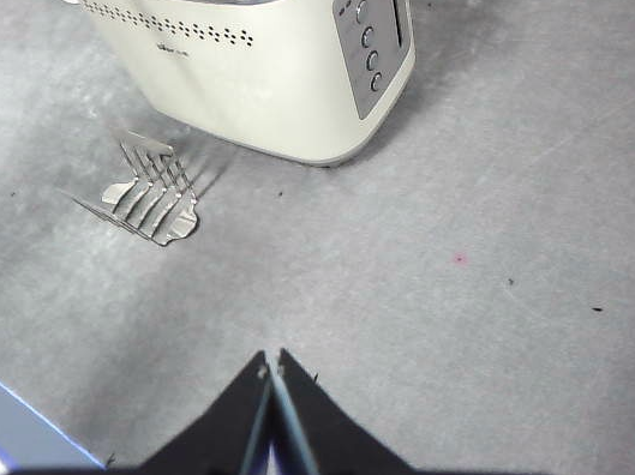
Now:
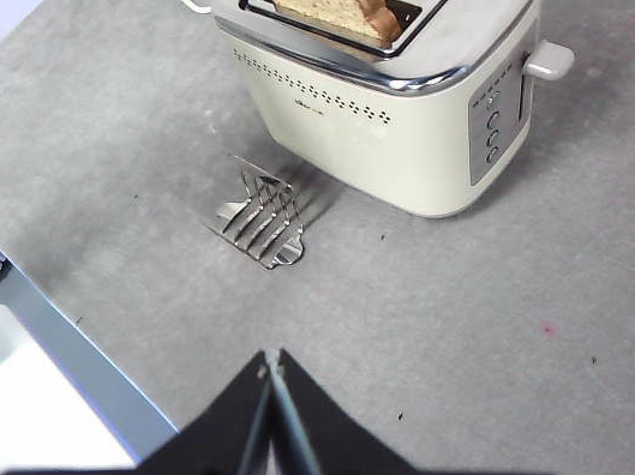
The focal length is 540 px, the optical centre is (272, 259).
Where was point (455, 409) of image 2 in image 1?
[373, 359]
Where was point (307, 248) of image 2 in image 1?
[202, 218]
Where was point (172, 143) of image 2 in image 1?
[50, 134]
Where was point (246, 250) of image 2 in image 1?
[137, 230]
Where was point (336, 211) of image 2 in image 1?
[230, 176]
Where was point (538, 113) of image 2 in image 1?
[424, 48]
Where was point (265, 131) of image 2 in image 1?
[149, 106]
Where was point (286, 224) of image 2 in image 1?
[178, 197]
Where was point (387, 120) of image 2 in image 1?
[250, 41]
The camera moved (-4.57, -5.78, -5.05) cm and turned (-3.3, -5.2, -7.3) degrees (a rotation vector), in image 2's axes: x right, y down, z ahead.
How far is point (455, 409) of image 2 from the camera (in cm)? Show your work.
Match in image 1: (373, 359)
Lens distortion: small
Without the rotation = (373, 359) rotated by (3.3, 5.2, 7.3) degrees = (412, 344)
Parallax in y = 344 - 409 = -65 px
Pixels from centre = 344 - 259 = 85 px
Depth = (focal length · move down - pixels from centre · move ahead) / parallax = (540 · (-5.78) - 85 · (-5.05)) / (-65) = (-3121.2 - (-429.25)) / (-65) = -2691.95 / (-65) = 41.4 cm
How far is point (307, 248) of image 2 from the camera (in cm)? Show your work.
Match in image 1: (202, 218)
Lens distortion: small
Without the rotation = (202, 218) rotated by (3.3, 5.2, 7.3) degrees = (259, 182)
Parallax in y = 182 - 248 = -66 px
Pixels from centre = 182 - 259 = -77 px
Depth = (focal length · move down - pixels from centre · move ahead) / parallax = (540 · (-5.78) - (-77) · (-5.05)) / (-66) = (-3121.2 - 388.85) / (-66) = -3510.05 / (-66) = 53.2 cm
